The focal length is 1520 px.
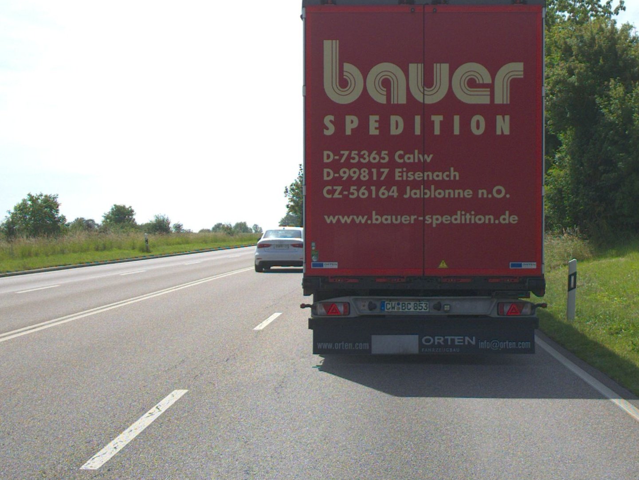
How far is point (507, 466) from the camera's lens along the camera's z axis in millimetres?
9497

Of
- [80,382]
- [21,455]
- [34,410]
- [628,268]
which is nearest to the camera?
[21,455]

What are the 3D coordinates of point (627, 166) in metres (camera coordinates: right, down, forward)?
(9.17, -2.18, 45.07)

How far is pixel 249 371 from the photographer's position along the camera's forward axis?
1548cm

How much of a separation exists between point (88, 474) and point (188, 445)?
4.18 ft

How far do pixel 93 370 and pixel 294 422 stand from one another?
4.37m

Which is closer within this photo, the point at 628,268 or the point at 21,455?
the point at 21,455

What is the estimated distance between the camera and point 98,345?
18.7m

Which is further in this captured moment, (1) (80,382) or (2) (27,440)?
(1) (80,382)

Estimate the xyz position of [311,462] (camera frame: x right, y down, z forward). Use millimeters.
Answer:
(-49, 1397, 9607)

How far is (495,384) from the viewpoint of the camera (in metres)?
14.3

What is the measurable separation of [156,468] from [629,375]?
22.9 feet

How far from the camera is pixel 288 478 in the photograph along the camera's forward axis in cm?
904

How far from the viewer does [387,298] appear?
17.7 m

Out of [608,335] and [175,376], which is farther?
[608,335]

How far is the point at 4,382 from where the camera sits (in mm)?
14395

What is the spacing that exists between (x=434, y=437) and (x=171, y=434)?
190 centimetres

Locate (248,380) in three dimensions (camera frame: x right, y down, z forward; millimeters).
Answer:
(-683, 1333, 14598)

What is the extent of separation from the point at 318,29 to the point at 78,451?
21.9 feet

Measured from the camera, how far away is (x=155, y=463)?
9.58 meters

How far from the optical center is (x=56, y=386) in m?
14.0

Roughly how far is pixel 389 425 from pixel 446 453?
1419mm

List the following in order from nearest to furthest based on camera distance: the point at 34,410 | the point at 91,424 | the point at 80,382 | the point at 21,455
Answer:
1. the point at 21,455
2. the point at 91,424
3. the point at 34,410
4. the point at 80,382
